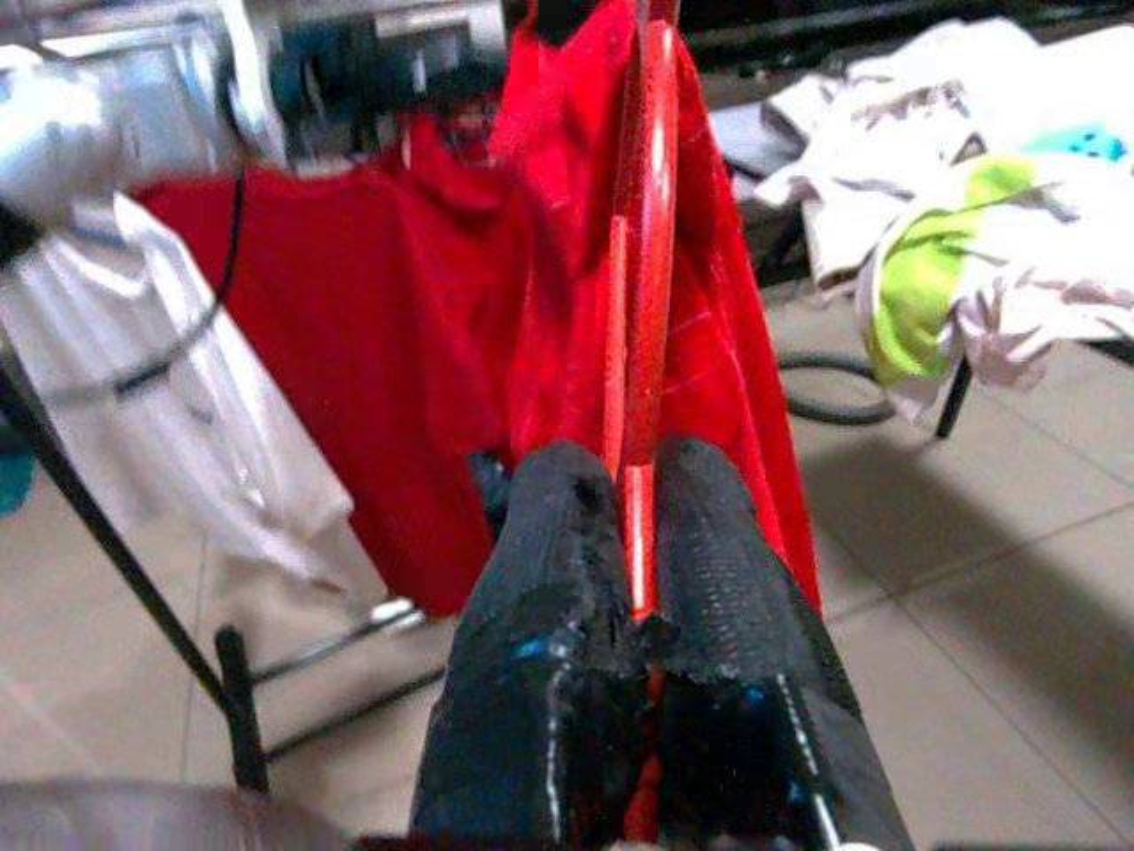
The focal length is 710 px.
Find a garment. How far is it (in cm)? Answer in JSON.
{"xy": [1010, 261], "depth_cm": 51.8}
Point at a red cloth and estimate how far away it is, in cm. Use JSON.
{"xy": [419, 300], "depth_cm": 71.5}
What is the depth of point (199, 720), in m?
1.051
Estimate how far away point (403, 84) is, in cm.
29.3
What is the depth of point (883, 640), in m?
1.018
